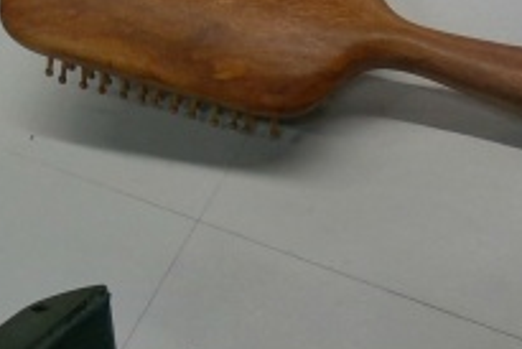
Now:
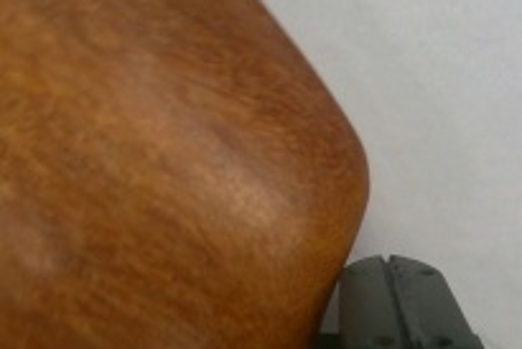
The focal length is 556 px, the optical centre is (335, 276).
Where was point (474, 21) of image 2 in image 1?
out of view
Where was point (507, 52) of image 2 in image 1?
out of view
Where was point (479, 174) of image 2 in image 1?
[441, 15]
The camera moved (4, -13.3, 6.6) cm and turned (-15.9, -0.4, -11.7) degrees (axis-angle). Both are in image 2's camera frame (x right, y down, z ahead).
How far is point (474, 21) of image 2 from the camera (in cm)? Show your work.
Match in image 1: out of view, so can't triangulate
Depth ≈ 13.2 cm
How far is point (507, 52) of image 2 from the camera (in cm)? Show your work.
Match in image 1: out of view, so can't triangulate
Depth ≈ 13.0 cm
